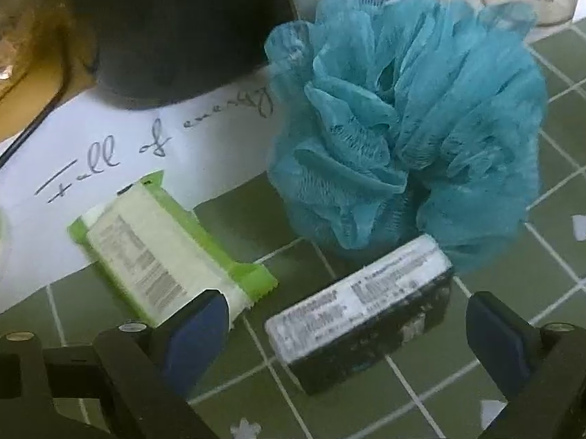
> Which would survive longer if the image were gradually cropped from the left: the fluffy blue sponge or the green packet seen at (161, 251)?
the fluffy blue sponge
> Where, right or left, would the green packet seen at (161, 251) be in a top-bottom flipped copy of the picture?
left
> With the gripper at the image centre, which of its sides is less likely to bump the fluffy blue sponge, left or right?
left
